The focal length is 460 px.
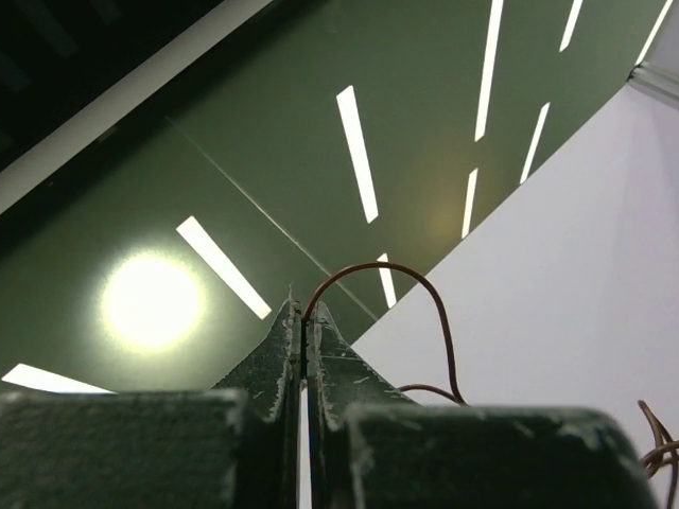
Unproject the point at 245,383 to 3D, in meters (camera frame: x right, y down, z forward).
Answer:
(-0.017, 0.023, 0.082)

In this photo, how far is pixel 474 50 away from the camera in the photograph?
48.24 inches

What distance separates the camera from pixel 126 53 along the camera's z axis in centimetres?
122.7

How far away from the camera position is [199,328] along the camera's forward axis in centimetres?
97.5

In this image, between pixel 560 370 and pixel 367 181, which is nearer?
pixel 560 370

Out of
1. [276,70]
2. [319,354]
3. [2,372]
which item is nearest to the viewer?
[319,354]

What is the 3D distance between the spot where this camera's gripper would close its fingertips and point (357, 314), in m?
0.77

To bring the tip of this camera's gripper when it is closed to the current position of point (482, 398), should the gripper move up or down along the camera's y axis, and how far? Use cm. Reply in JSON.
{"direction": "down", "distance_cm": 19.8}

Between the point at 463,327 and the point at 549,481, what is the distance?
757 mm

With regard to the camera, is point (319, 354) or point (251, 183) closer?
point (319, 354)

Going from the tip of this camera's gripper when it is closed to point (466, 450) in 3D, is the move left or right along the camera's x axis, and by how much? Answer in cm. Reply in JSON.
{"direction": "right", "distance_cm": 2.0}

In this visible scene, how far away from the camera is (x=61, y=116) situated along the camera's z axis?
1191mm

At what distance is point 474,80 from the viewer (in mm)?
1184

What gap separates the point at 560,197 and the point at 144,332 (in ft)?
2.87

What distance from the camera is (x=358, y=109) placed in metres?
1.19

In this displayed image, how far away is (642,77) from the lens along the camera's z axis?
2.848ft

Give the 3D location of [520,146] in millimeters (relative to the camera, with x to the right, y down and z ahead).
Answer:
(416, -250, 1090)

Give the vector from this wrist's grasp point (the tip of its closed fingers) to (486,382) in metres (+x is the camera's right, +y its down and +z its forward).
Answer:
(0.234, 0.176, 0.568)

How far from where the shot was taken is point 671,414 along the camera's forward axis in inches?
26.01

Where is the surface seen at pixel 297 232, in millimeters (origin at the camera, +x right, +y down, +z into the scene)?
(-99, -50, 1062)

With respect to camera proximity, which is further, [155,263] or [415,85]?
[415,85]

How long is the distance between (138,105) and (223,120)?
25.2cm

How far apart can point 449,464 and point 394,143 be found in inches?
45.11

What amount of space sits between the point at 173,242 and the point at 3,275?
1.475 ft

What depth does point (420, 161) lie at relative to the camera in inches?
43.55

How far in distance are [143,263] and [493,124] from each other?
89.8cm

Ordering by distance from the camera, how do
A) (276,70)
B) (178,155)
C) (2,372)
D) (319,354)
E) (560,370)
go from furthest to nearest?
(276,70)
(178,155)
(2,372)
(560,370)
(319,354)
